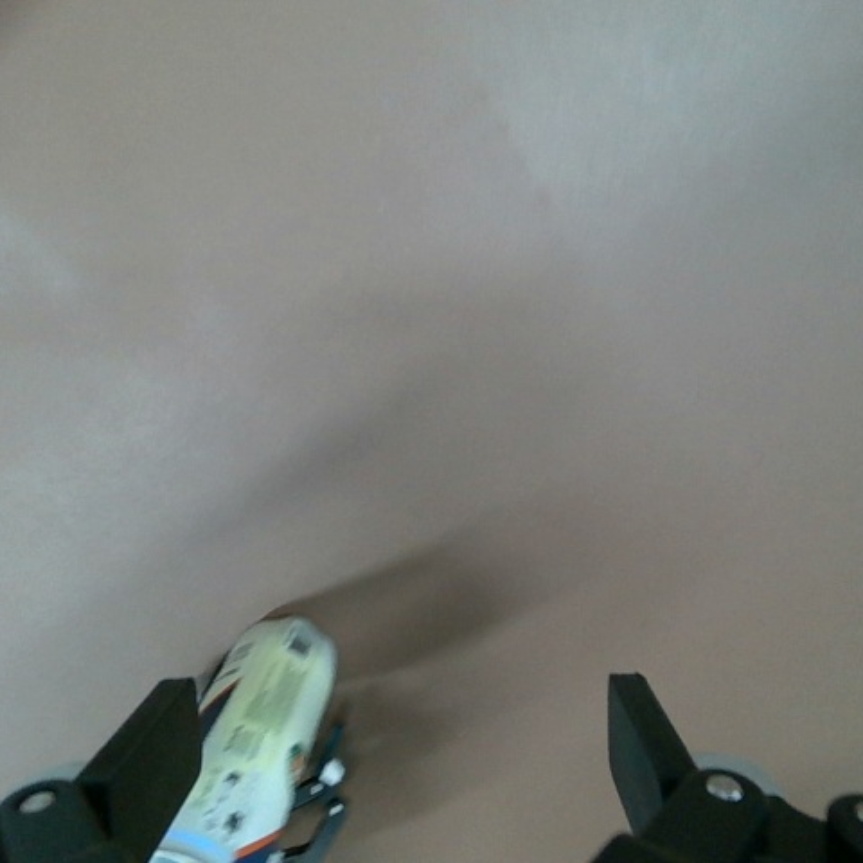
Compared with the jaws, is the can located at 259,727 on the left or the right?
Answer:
left
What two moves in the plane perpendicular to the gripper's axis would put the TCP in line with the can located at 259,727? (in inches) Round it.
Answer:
left: 4, then down: 5
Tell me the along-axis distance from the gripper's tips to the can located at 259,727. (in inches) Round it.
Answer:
8
